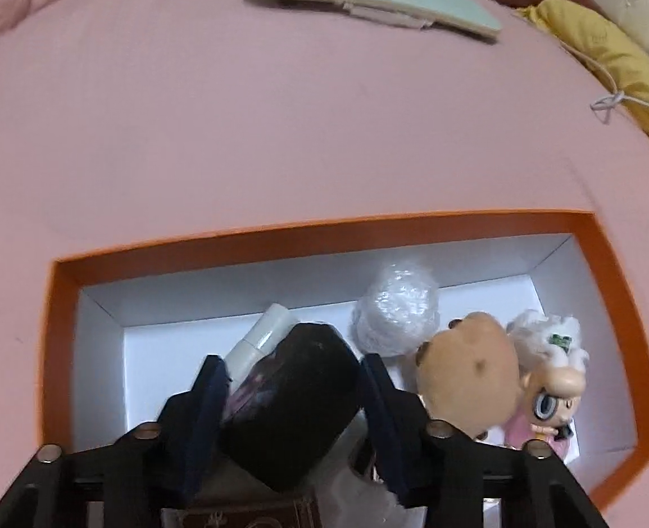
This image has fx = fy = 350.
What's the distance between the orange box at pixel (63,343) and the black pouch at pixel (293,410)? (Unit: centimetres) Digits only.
8.2
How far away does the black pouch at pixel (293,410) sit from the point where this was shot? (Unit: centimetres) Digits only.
11.0
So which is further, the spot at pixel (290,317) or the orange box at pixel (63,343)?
spot at pixel (290,317)
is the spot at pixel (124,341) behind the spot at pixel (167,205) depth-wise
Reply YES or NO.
NO
